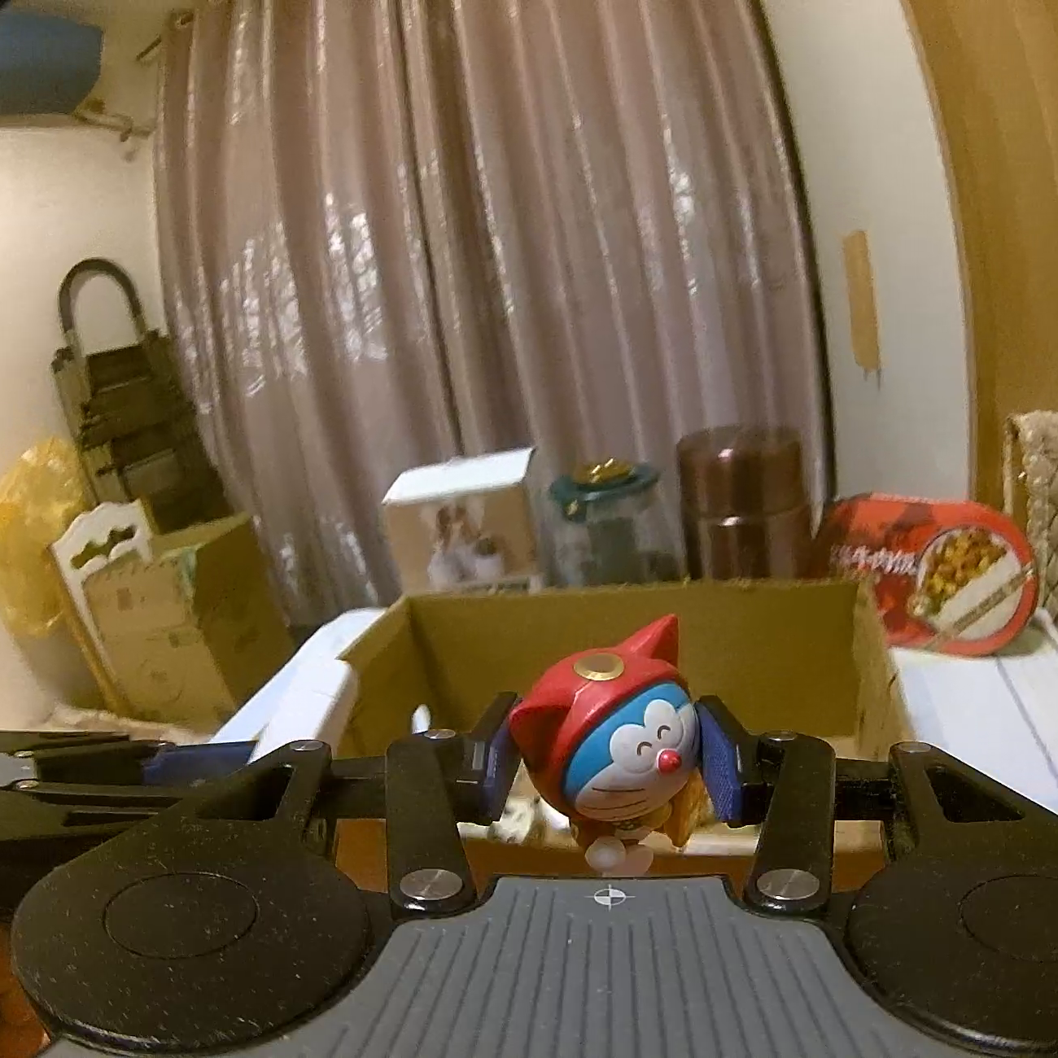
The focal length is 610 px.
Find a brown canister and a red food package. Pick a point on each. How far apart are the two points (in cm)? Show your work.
Brown canister: at (748, 523), depth ≈ 48.2 cm
Red food package: at (951, 570), depth ≈ 45.6 cm
Offset in the image plane ≈ 18.0 cm
Depth offset = 48.2 - 45.6 = 2.6 cm
Distance = sqrt(offset in the image plane^2 + depth offset^2) = sqrt(18.0^2 + 2.6^2) = 18.2 cm
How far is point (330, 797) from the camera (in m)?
0.08
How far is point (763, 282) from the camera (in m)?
1.26
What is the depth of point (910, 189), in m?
0.54
